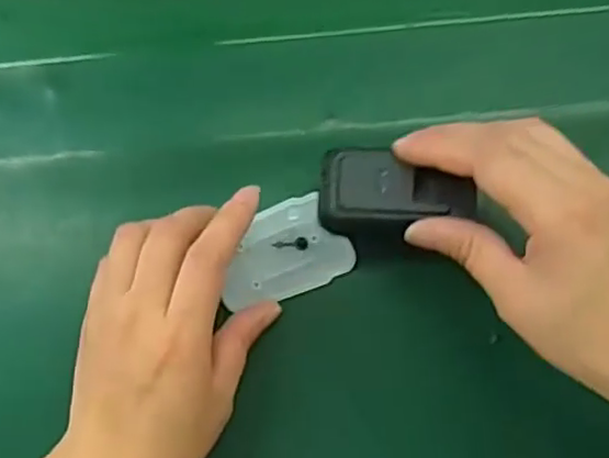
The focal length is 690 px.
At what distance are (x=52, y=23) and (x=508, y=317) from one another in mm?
291

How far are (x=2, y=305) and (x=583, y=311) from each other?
0.272 m

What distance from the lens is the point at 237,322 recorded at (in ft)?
1.058

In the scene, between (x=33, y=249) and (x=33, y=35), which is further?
(x=33, y=35)

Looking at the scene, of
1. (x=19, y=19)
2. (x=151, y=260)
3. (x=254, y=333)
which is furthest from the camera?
(x=19, y=19)

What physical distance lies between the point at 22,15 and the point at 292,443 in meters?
0.278

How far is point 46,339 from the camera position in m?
0.353

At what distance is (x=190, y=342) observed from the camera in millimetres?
279

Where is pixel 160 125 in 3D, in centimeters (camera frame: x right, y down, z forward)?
(-7.9, -5.6, 37.9)

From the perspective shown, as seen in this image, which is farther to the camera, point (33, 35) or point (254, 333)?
point (33, 35)

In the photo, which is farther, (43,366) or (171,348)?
(43,366)

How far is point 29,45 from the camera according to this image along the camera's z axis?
1.301 ft

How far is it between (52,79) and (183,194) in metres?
0.089

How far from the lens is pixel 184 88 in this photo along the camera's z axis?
0.385 m

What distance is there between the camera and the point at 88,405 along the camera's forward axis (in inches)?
11.58

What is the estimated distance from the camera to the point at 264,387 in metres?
0.361

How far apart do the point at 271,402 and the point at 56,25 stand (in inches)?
9.46

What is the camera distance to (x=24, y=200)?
0.341 meters

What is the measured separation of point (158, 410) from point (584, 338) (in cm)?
16.8

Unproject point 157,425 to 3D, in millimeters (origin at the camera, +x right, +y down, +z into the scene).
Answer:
(-60, 80, 278)

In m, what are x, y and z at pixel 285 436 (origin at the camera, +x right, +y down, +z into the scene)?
(-0.010, 0.109, 0.359)

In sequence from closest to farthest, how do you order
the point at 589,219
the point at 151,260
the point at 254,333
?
the point at 589,219 → the point at 151,260 → the point at 254,333

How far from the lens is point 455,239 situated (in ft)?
0.971
